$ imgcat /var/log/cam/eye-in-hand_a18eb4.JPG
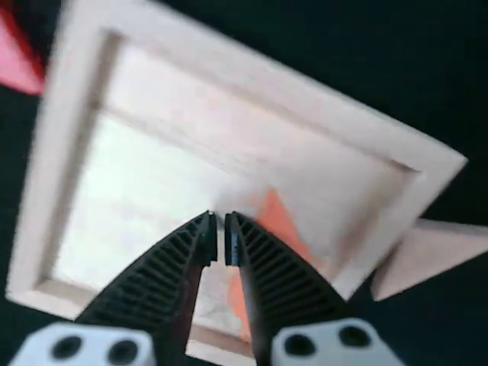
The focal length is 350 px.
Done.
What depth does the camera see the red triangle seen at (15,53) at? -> Roughly 98 millimetres.
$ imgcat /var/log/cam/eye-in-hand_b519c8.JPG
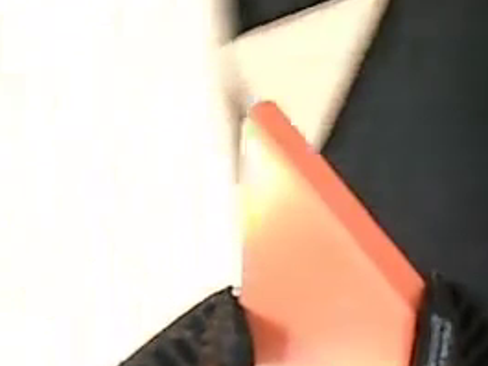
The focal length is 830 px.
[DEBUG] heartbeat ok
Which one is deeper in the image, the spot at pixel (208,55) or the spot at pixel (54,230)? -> The spot at pixel (54,230) is further.
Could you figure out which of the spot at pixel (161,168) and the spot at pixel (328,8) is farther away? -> The spot at pixel (161,168) is more distant.
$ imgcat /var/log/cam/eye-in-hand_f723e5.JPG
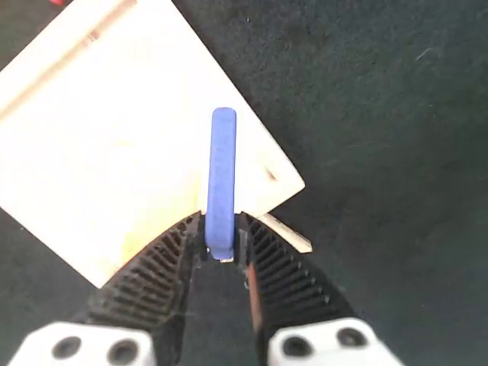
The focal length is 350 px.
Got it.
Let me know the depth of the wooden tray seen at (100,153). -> Estimated at 165 millimetres.
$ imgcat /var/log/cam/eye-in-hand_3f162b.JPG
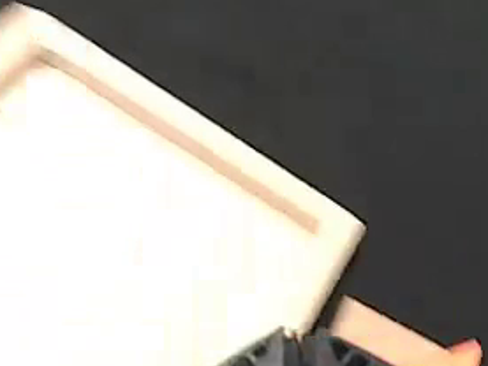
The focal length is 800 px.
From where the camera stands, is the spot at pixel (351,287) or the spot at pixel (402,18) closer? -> It looks like the spot at pixel (351,287) is nearer.
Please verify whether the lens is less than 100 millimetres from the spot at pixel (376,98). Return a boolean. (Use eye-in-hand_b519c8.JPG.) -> False
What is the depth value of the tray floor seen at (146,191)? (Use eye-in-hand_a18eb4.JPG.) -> 122 millimetres or so.
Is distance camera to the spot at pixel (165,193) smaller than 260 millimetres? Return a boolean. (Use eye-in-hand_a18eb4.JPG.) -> True
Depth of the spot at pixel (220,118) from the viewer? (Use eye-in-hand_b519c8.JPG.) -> Approximately 175 millimetres.
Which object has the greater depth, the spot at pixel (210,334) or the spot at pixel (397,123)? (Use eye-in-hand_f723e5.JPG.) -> I'd go with the spot at pixel (210,334).
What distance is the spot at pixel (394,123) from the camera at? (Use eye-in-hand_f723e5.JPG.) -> Estimated at 170 millimetres.
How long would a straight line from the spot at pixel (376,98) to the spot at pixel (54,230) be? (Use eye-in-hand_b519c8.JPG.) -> 79 millimetres
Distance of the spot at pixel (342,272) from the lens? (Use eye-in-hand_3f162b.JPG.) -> The depth is 250 millimetres.
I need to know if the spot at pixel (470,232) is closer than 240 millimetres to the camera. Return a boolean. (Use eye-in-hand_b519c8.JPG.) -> True
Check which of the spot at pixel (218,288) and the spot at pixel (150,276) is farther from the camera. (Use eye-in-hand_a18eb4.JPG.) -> That would be the spot at pixel (218,288).
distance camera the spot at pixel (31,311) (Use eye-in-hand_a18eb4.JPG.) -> Depth: 152 millimetres.
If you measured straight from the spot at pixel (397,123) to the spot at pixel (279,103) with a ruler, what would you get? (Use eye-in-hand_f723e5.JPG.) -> It comes to 59 millimetres.
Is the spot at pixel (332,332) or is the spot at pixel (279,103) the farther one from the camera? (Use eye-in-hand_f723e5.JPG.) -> My answer is the spot at pixel (279,103).
